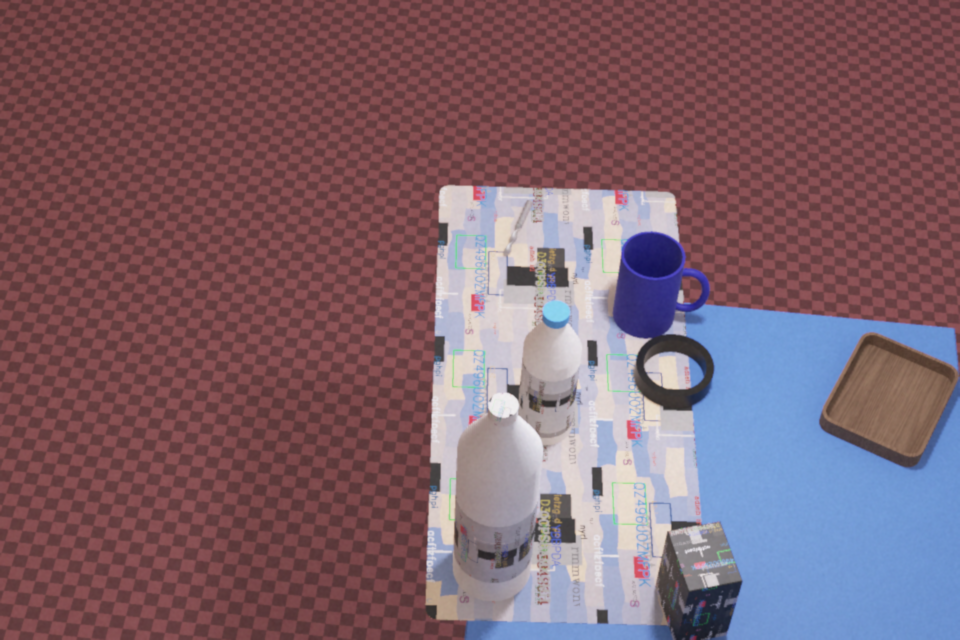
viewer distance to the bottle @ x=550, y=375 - 196 cm
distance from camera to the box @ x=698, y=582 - 182 cm
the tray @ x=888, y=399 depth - 212 cm
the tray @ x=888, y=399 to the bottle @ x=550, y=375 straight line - 45 cm
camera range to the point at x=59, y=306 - 338 cm
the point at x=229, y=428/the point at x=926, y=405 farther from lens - the point at x=229, y=428
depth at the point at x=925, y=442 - 206 cm
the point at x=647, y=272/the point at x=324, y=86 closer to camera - the point at x=647, y=272
